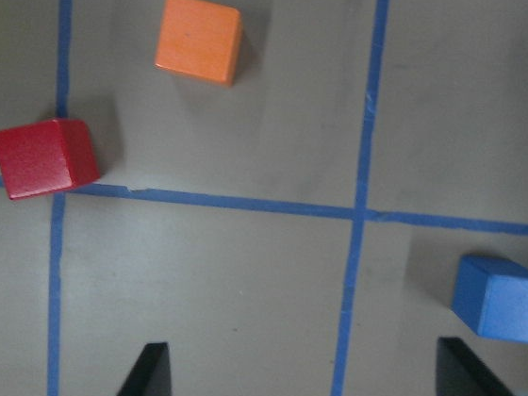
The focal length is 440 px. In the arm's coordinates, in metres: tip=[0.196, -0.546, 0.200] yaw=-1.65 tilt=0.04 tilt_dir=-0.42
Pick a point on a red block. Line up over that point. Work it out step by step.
Red block: at (44, 157)
Where the gripper would land: (279, 242)
Offset right in the image ~ -0.163 m
Offset up in the image ~ 0.073 m
Image right, in the arm's axes = (cos(yaw), sin(yaw)) = (cos(-1.65), sin(-1.65)) = (-0.079, -0.997)
Image up, in the arm's axes = (-sin(yaw), cos(yaw)) = (0.997, -0.079)
Move = offset right * image right + offset up * image up = -0.163 * (-0.079, -0.997) + 0.073 * (0.997, -0.079) = (0.086, 0.157) m
Goal = tip + move = (0.196, -0.546) + (0.086, 0.157) = (0.282, -0.389) m
Length of the move = sqrt(0.086**2 + 0.157**2) = 0.179 m
Lined up to begin with (within 0.02 m)? 0.179 >= 0.02, so no
